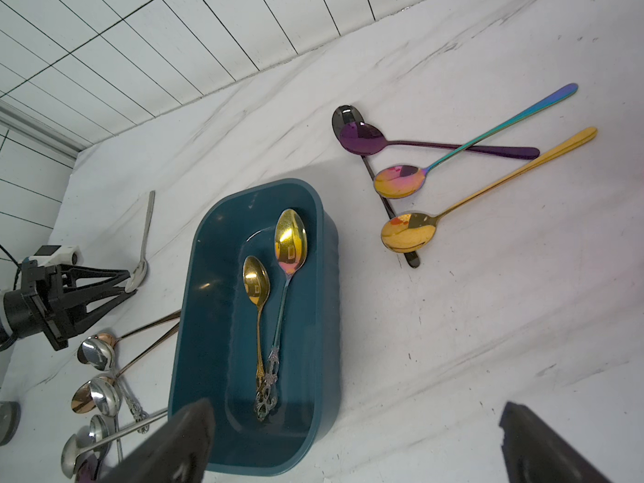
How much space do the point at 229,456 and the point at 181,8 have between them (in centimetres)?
53.7

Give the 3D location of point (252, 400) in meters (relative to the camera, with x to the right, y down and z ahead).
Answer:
(-0.072, 0.157, 0.336)

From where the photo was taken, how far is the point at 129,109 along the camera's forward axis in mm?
657

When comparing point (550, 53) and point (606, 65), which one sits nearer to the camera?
point (606, 65)

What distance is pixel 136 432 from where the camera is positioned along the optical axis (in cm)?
41.0

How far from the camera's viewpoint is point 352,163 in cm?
37.5

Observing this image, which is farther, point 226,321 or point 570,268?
point 226,321

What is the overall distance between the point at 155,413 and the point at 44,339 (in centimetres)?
31.5

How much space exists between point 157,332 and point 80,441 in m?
0.16

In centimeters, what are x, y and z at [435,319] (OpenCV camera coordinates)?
(10.4, 6.7, 27.3)

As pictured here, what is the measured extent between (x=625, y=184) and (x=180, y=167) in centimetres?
58.2

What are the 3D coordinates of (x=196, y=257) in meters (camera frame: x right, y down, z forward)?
(-0.136, 0.017, 0.358)

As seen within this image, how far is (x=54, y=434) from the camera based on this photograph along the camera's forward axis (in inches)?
19.05

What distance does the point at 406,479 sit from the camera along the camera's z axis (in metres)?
0.25

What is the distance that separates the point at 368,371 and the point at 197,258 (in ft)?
0.71

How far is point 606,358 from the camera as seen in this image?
20.5 centimetres

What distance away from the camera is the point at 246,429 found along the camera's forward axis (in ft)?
1.07

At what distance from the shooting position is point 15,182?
69.6cm

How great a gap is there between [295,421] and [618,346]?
27.8 cm

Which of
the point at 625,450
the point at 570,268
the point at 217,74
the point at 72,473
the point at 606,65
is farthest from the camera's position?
the point at 217,74

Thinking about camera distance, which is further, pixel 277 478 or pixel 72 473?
pixel 72 473

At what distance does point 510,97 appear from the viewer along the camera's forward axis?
30.1 centimetres

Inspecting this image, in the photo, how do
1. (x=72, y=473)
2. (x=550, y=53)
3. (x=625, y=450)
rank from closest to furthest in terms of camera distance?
(x=625, y=450) → (x=550, y=53) → (x=72, y=473)
